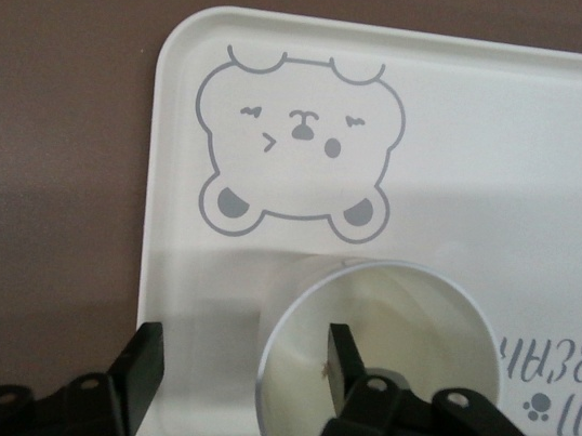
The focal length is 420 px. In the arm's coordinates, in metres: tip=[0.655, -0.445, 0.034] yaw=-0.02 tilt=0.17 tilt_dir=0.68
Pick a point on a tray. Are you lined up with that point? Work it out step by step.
Tray: pixel (308, 136)
Going straight down, the gripper lands at: (244, 356)
Offset right in the picture ≈ 0.035 m
Offset up in the picture ≈ 0.093 m
Picture right, in the arm's axes = (cos(yaw), sin(yaw)) = (cos(-0.02), sin(-0.02)) = (1.000, -0.020)
Picture up, in the arm's axes = (-sin(yaw), cos(yaw)) = (0.020, 1.000)
Move = offset right · picture right + offset up · picture up = 0.035 · (1.000, -0.020) + 0.093 · (0.020, 1.000) = (0.037, 0.092) m
New position = tip + move = (0.655, -0.445) + (0.037, 0.092) = (0.692, -0.353) m
Distance to move = √(0.037² + 0.092²) = 0.099 m
Lined up (within 0.02 m)? 0.099 ≥ 0.02, so no
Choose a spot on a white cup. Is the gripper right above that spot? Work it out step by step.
White cup: pixel (414, 322)
Going straight down, the gripper lands at: (244, 356)
Offset right in the picture ≈ 0.076 m
Offset up in the picture ≈ 0.007 m
Picture right, in the arm's axes = (cos(yaw), sin(yaw)) = (cos(-0.02), sin(-0.02)) = (1.000, -0.020)
Picture up, in the arm's axes = (-sin(yaw), cos(yaw)) = (0.020, 1.000)
Move = offset right · picture right + offset up · picture up = 0.076 · (1.000, -0.020) + 0.007 · (0.020, 1.000) = (0.076, 0.005) m
New position = tip + move = (0.655, -0.445) + (0.076, 0.005) = (0.731, -0.440) m
Distance to move = √(0.076² + 0.005²) = 0.076 m
Lined up (within 0.02 m)? 0.076 ≥ 0.02, so no
